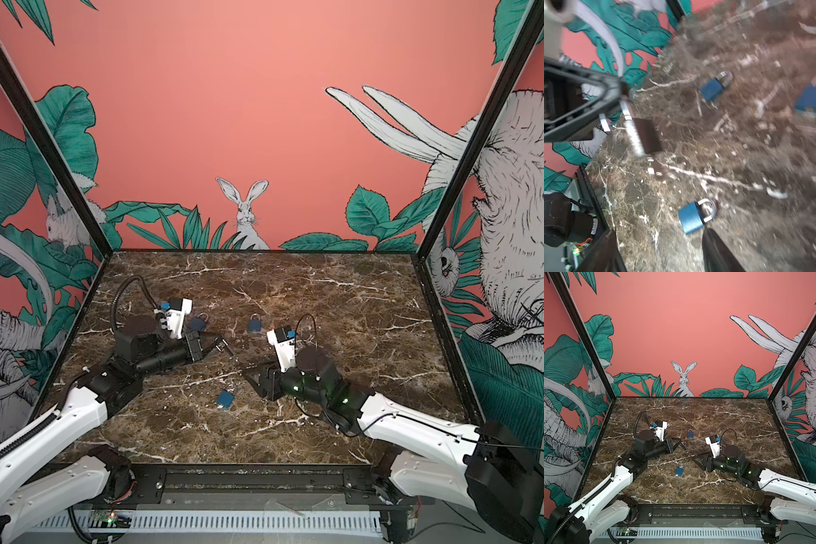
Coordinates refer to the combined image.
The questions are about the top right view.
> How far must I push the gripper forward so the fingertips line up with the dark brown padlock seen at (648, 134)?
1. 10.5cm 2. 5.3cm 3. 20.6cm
2. 5.3cm
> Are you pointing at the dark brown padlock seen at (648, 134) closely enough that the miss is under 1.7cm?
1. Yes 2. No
2. No
